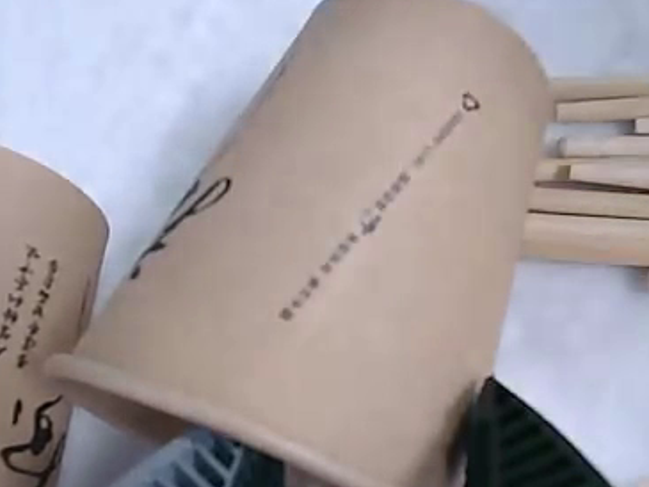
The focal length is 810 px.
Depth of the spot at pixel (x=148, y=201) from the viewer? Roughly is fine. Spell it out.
Eighteen centimetres.
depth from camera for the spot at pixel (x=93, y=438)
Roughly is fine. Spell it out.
Seventeen centimetres.
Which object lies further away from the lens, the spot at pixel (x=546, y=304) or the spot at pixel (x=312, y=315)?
The spot at pixel (x=546, y=304).
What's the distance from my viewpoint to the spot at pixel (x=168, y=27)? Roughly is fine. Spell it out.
Nineteen centimetres.
